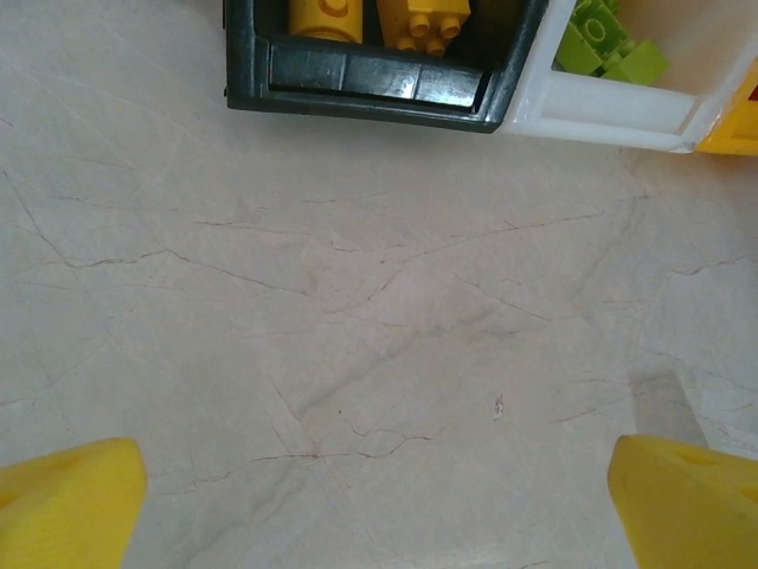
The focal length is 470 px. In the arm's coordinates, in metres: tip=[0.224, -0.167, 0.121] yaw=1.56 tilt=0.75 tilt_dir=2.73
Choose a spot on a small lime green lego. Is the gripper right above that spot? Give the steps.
Small lime green lego: at (596, 48)
Spot straight below the gripper: (287, 426)
Offset right in the picture ≈ 0.159 m
Offset up in the picture ≈ 0.199 m
Picture right, in the arm's axes = (cos(yaw), sin(yaw)) = (cos(1.56), sin(1.56)) = (0.011, 1.000)
Picture up, in the arm's axes = (-sin(yaw), cos(yaw)) = (-1.000, 0.011)
Move = offset right * picture right + offset up * picture up = 0.159 * (0.011, 1.000) + 0.199 * (-1.000, 0.011) = (-0.197, 0.161) m
New position = tip + move = (0.224, -0.167) + (-0.197, 0.161) = (0.027, -0.006) m
Length of the move = sqrt((-0.197)^2 + 0.161^2) = 0.254 m
Lined up (within 0.02 m)? 0.254 >= 0.02, so no
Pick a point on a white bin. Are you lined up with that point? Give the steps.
White bin: at (706, 38)
Spot straight below the gripper: (287, 426)
Offset right in the picture ≈ 0.193 m
Offset up in the picture ≈ 0.185 m
Picture right, in the arm's axes = (cos(yaw), sin(yaw)) = (cos(1.56), sin(1.56)) = (0.011, 1.000)
Picture up, in the arm's axes = (-sin(yaw), cos(yaw)) = (-1.000, 0.011)
Move = offset right * picture right + offset up * picture up = 0.193 * (0.011, 1.000) + 0.185 * (-1.000, 0.011) = (-0.183, 0.195) m
New position = tip + move = (0.224, -0.167) + (-0.183, 0.195) = (0.041, 0.028) m
Length of the move = sqrt((-0.183)^2 + 0.195^2) = 0.267 m
Lined up (within 0.02 m)? 0.267 >= 0.02, so no
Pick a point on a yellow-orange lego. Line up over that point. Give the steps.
Yellow-orange lego: at (415, 24)
Spot straight below the gripper: (287, 426)
Offset right in the picture ≈ 0.045 m
Offset up in the picture ≈ 0.174 m
Picture right, in the arm's axes = (cos(yaw), sin(yaw)) = (cos(1.56), sin(1.56)) = (0.011, 1.000)
Picture up, in the arm's axes = (-sin(yaw), cos(yaw)) = (-1.000, 0.011)
Move = offset right * picture right + offset up * picture up = 0.045 * (0.011, 1.000) + 0.174 * (-1.000, 0.011) = (-0.174, 0.047) m
New position = tip + move = (0.224, -0.167) + (-0.174, 0.047) = (0.050, -0.120) m
Length of the move = sqrt((-0.174)^2 + 0.047^2) = 0.180 m
Lined up before the move (within 0.02 m)? 0.180 >= 0.02, so no
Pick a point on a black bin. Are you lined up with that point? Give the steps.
Black bin: at (280, 71)
Spot straight below the gripper: (287, 426)
Offset right in the picture ≈ -0.014 m
Offset up in the picture ≈ 0.131 m
Picture right, in the arm's axes = (cos(yaw), sin(yaw)) = (cos(1.56), sin(1.56)) = (0.011, 1.000)
Picture up, in the arm's axes = (-sin(yaw), cos(yaw)) = (-1.000, 0.011)
Move = offset right * picture right + offset up * picture up = -0.014 * (0.011, 1.000) + 0.131 * (-1.000, 0.011) = (-0.131, -0.013) m
New position = tip + move = (0.224, -0.167) + (-0.131, -0.013) = (0.093, -0.180) m
Length of the move = sqrt((-0.131)^2 + (-0.013)^2) = 0.132 m
Lined up (within 0.02 m)? 0.132 >= 0.02, so no
